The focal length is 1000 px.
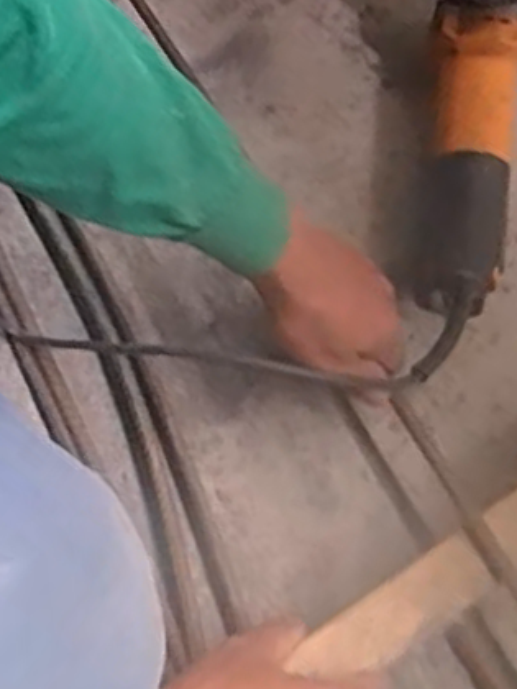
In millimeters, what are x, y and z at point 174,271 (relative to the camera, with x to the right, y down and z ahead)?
(-60, -53, 709)

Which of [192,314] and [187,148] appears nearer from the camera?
[187,148]

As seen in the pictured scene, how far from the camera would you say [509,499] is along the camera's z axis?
0.61m

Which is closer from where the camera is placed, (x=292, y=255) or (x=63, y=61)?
(x=63, y=61)

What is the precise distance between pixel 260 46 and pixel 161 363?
0.27 m

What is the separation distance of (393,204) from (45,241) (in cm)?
25.1

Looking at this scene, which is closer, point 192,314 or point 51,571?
point 51,571

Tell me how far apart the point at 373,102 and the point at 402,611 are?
1.215ft

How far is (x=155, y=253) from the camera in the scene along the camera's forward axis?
719 mm

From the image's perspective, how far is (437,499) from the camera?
0.65 meters

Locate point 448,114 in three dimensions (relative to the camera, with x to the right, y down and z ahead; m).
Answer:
(0.132, -0.160, 0.678)

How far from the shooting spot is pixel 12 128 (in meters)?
0.44

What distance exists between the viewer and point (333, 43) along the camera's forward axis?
76.7cm

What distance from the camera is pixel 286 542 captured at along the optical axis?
0.65 meters

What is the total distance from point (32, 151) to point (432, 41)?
14.78 inches

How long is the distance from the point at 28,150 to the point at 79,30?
0.197ft

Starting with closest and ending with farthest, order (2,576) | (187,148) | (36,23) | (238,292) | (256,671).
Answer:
(2,576) → (36,23) → (187,148) → (256,671) → (238,292)

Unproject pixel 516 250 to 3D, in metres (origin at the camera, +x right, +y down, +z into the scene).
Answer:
(0.182, -0.067, 0.701)

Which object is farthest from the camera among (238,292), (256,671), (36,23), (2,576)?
(238,292)

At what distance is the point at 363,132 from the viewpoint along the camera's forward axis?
2.421 feet

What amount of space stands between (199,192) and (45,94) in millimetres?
97

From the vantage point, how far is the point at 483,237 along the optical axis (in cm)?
63.9

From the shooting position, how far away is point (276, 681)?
541mm
